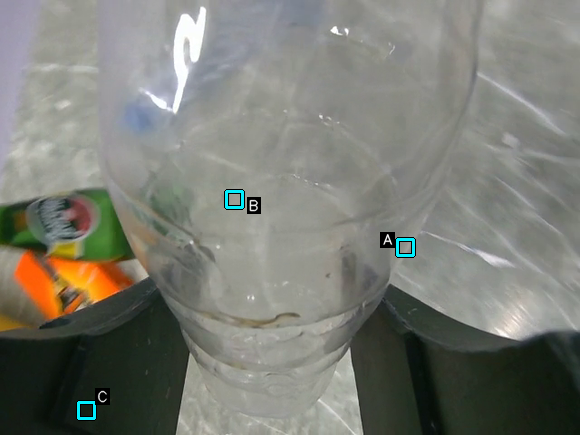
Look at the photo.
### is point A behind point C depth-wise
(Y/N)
Y

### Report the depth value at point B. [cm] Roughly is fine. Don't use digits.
Twenty-nine centimetres

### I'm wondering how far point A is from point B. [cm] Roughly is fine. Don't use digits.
Fourteen centimetres

